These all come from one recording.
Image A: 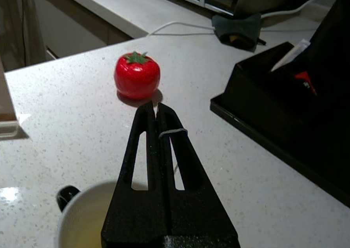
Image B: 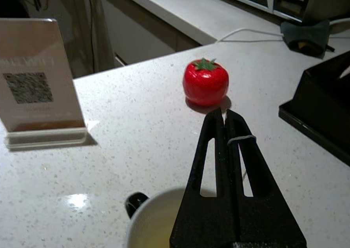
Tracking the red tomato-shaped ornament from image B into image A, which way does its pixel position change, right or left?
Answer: left
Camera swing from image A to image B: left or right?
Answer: left
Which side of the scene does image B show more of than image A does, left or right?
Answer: left
